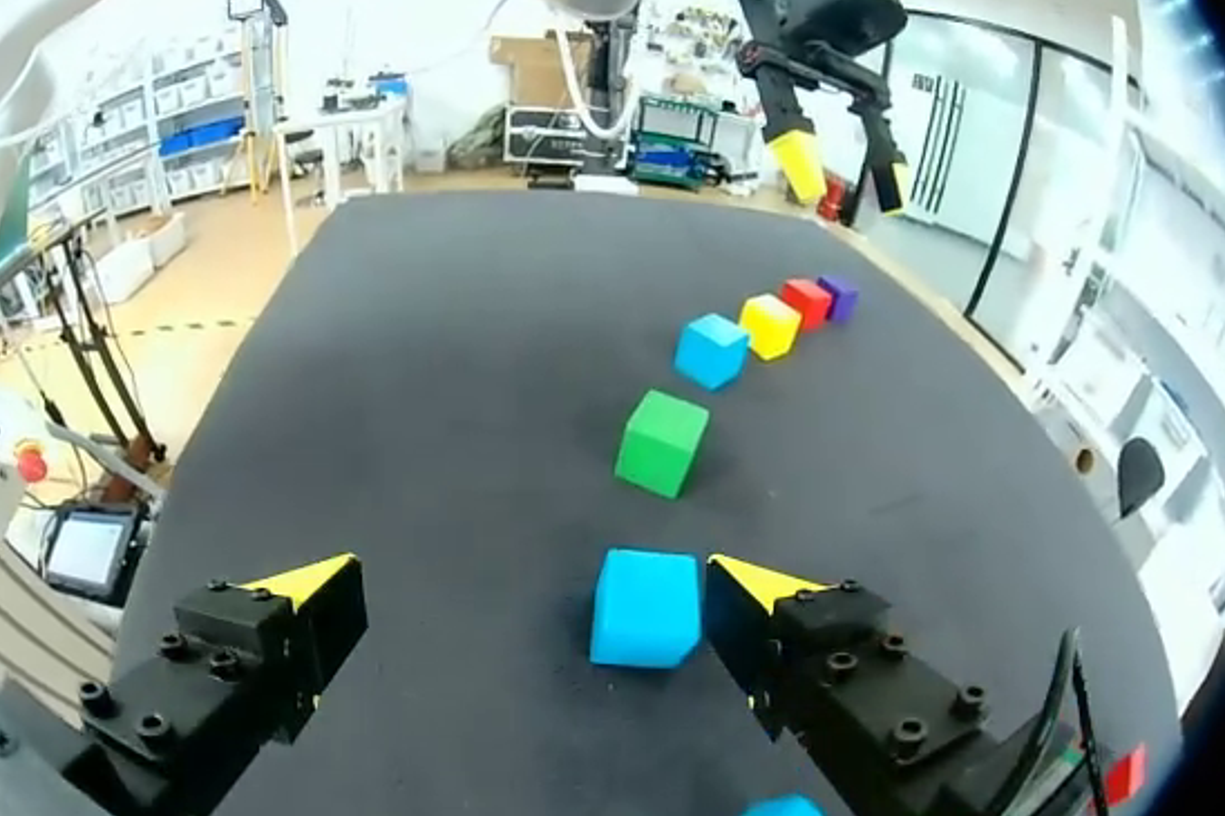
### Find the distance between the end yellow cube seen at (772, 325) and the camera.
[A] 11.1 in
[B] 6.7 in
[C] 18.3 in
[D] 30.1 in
A

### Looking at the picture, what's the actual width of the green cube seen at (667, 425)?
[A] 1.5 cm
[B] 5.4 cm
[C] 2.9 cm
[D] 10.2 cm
C

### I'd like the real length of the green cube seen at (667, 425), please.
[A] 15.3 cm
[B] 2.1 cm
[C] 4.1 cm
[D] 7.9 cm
C

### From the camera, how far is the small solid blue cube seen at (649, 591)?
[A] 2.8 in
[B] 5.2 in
B

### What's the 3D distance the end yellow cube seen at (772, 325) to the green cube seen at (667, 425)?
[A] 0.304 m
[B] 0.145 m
B

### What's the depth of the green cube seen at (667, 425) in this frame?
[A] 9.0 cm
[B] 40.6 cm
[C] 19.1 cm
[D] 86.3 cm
C

